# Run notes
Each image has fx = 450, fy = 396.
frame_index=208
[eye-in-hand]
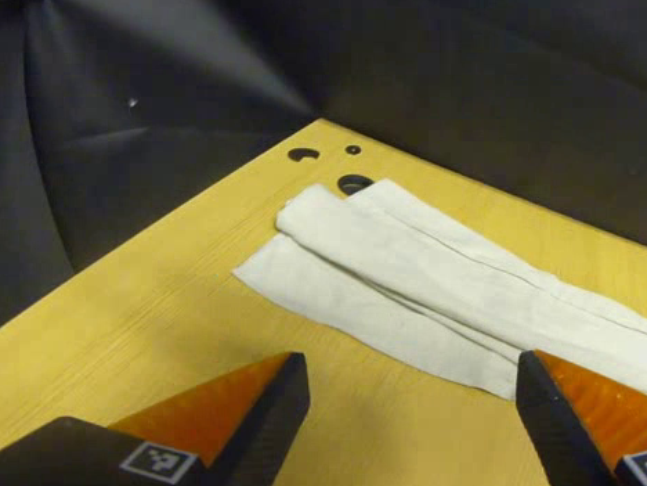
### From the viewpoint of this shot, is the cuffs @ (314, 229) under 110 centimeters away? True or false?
true

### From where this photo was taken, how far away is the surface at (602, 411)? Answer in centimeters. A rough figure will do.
Approximately 10 centimeters.

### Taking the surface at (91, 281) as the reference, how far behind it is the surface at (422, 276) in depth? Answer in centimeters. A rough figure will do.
7 centimeters farther.

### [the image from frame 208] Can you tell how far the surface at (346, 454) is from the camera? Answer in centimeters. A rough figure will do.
Its depth is about 30 centimeters.

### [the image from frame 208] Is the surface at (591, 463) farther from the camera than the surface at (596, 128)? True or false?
false

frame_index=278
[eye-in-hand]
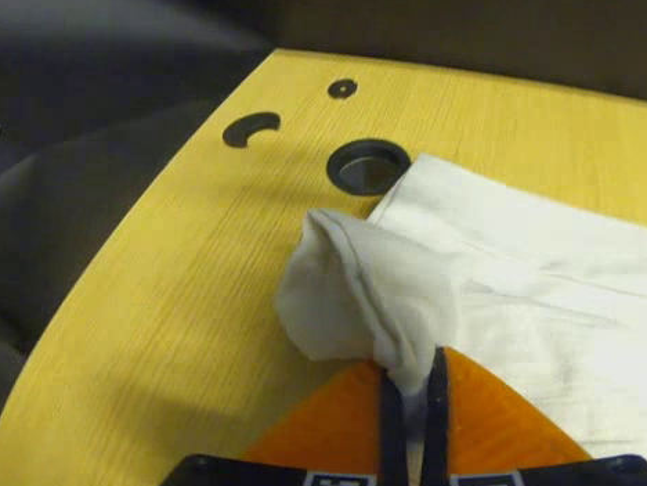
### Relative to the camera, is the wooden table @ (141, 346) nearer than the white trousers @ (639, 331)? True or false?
false

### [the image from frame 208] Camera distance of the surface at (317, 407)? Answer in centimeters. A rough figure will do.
Roughly 33 centimeters from the viewpoint.

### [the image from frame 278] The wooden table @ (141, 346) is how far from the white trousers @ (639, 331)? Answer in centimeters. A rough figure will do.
Estimated: 24 centimeters.

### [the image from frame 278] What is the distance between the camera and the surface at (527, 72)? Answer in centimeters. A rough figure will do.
Around 28 centimeters.

